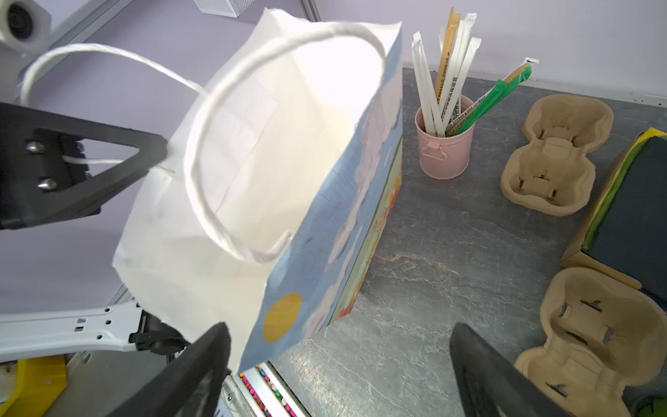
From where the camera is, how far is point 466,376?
0.276 feet

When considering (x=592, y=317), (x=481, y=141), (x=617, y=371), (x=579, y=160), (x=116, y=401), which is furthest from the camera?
(x=116, y=401)

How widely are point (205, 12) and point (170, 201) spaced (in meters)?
0.536

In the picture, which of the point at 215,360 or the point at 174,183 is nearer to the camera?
the point at 215,360

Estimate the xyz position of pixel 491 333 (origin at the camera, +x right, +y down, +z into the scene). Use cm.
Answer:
(22.7, 16.7, 34.7)

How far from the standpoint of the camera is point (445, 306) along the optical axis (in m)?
0.380

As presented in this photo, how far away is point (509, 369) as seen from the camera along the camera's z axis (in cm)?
6.9

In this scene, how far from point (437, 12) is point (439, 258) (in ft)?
1.665

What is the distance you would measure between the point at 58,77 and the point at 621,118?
98.4 cm

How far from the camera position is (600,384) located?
10.46 inches

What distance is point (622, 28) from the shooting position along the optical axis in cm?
37.1

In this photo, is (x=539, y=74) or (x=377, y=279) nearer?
(x=377, y=279)

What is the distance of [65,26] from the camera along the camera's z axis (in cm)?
41.3

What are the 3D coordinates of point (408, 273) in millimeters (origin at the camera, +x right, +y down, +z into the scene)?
(132, 104, 421)

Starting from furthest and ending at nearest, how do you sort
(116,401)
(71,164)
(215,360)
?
(116,401) → (71,164) → (215,360)

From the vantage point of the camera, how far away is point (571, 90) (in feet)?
1.520

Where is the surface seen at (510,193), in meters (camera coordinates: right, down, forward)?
(0.272, -0.022, 0.365)

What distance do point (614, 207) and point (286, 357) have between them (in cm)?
53.0

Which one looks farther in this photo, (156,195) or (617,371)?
(617,371)

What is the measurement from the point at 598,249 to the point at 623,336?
0.322 feet

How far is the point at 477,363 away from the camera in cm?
7.6

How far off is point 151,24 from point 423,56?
0.550 metres

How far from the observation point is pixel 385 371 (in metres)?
0.375
